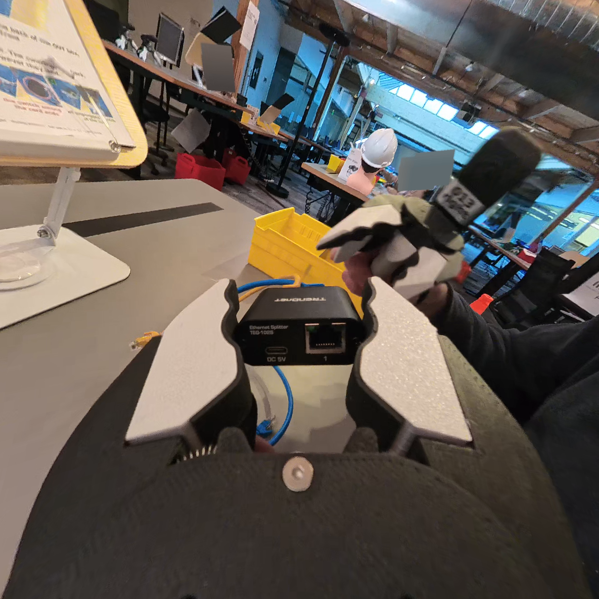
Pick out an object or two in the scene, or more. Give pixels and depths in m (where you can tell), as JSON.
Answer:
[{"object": "black ethernet switch", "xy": [298, 324], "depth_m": 0.099}, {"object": "instruction board", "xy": [65, 81], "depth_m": 0.278}, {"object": "yellow bin", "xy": [285, 240], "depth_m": 0.495}, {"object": "grey table", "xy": [146, 291], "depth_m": 0.382}, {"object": "loose blue plug", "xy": [265, 427], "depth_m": 0.284}, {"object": "loose yellow plug", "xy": [144, 340]}]

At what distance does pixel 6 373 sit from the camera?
0.235 metres

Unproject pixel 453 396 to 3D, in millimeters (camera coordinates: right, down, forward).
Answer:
(41, 26, 68)

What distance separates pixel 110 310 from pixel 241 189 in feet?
11.065

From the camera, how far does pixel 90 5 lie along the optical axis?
74.60 inches

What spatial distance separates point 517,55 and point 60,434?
16.027 ft

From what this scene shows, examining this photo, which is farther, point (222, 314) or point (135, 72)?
point (135, 72)

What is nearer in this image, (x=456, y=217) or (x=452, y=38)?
(x=456, y=217)

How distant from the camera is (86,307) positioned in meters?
0.321

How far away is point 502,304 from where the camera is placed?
2299mm

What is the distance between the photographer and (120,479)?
0.170ft

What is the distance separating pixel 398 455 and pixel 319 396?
1.027 ft

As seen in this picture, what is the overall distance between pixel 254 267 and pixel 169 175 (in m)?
2.768

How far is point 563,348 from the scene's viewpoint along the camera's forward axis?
32.8 cm

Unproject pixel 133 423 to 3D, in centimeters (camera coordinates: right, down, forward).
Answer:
(-4.1, 3.0, 6.1)

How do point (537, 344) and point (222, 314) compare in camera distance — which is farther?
point (537, 344)

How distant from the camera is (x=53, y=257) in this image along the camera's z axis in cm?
35.5

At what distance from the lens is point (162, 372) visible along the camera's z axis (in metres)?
0.074
